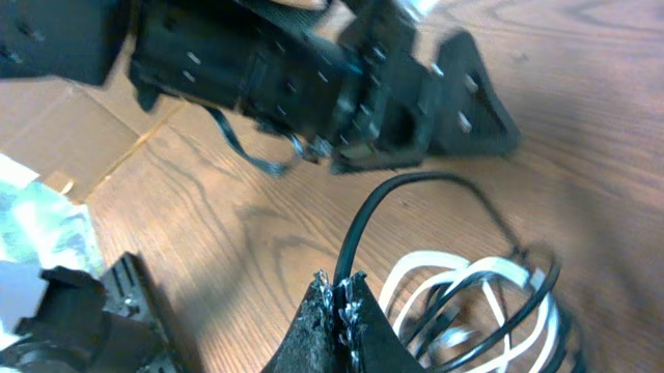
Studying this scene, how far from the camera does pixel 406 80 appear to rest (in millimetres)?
158

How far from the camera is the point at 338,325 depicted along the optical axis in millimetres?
69

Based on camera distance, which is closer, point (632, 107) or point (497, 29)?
point (632, 107)

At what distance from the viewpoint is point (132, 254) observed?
0.546 meters

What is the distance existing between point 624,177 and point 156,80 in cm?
35.7

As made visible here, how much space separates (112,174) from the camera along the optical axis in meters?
0.808

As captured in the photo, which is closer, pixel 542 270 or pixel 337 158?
pixel 337 158

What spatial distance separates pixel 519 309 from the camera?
0.263 m

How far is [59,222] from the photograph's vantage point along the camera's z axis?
30.98 inches

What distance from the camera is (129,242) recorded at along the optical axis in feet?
1.947

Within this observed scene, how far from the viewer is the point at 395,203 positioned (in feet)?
1.239

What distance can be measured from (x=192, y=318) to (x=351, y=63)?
38.4cm

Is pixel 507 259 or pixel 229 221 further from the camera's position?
pixel 229 221

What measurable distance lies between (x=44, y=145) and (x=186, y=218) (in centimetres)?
43.7

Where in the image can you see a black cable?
(358, 237)

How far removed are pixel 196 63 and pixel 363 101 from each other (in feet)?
0.263

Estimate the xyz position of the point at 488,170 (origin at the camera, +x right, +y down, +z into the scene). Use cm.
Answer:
(16.5, -1.5, 34.8)

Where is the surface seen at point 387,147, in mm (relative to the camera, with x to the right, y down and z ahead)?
(27, -17, 156)
